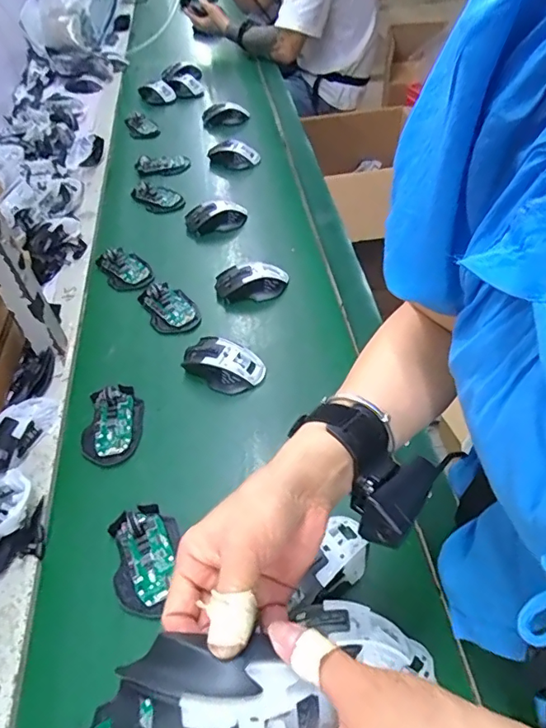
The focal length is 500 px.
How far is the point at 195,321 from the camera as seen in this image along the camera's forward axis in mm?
758

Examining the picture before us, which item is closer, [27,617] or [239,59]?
[27,617]

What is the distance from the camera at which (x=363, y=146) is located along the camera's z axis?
5.244ft

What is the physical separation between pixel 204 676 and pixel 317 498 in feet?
0.38

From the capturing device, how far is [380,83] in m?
2.54

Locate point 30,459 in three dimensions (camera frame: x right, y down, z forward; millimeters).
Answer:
(-299, 118, 620)

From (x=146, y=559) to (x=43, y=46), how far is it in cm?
160.3

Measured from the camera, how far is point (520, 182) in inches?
8.34

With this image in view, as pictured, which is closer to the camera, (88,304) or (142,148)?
(88,304)

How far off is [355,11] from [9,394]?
143.6 cm

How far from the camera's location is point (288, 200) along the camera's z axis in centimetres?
102.4

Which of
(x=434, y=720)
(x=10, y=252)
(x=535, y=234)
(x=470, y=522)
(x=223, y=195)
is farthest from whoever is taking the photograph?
(x=223, y=195)

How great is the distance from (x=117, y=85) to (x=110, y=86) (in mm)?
19

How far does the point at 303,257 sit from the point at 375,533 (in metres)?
0.65

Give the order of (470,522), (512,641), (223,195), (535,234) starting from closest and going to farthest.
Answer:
(535,234)
(512,641)
(470,522)
(223,195)

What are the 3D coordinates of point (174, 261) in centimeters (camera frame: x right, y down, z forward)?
(-17.0, -17.8, 86.9)

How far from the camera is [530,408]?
22.1 cm

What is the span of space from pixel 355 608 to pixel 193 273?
0.57 meters

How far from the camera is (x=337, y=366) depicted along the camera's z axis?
0.79m

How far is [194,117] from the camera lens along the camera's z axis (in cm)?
126.2

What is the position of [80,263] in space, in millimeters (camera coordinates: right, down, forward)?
(-337, -176, 880)

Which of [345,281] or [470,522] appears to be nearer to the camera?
[470,522]

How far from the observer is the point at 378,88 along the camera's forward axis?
2569 millimetres
